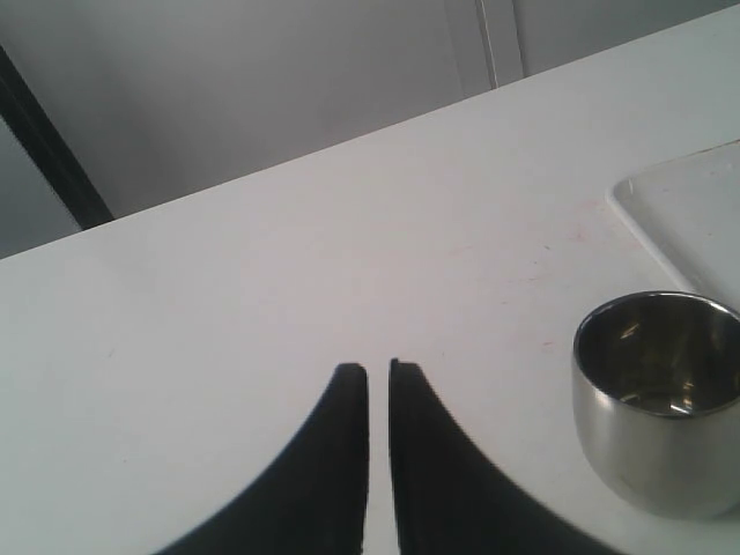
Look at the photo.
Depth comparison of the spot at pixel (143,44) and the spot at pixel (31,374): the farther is the spot at pixel (143,44).
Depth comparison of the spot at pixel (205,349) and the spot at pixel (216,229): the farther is the spot at pixel (216,229).
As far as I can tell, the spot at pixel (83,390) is 50.0 centimetres from the camera.
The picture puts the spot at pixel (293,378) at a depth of 43.7 centimetres.
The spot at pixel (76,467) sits 44.4 centimetres from the camera.
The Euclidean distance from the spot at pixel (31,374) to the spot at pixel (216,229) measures 22.3 centimetres.
